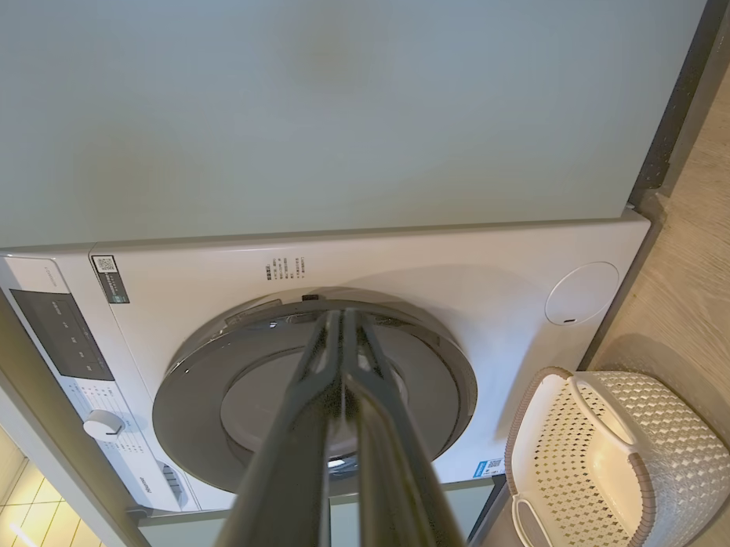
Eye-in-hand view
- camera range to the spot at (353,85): 13.9 in
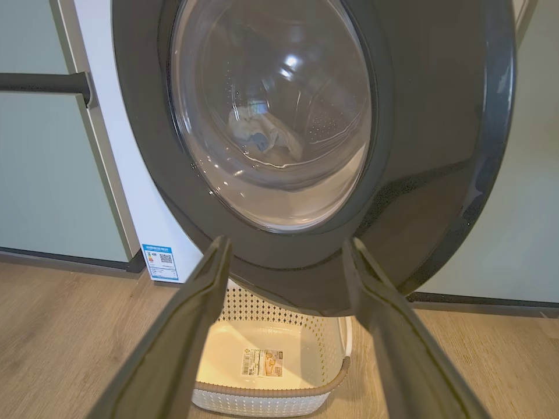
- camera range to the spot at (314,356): 22.8 in
